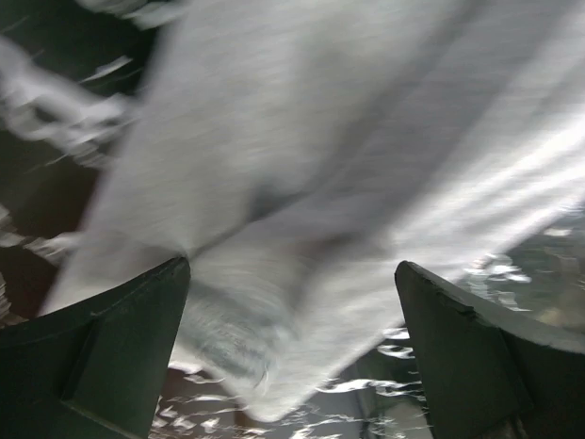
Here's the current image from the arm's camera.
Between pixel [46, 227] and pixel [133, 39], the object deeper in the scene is pixel [46, 227].
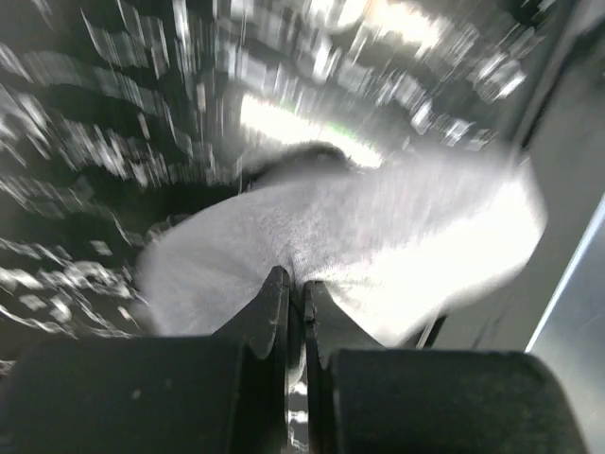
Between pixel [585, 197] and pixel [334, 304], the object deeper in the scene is pixel [585, 197].
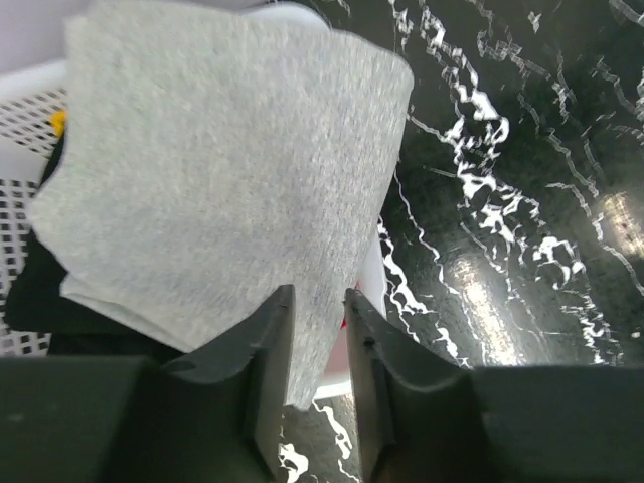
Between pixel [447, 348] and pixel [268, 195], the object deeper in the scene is pixel [447, 348].
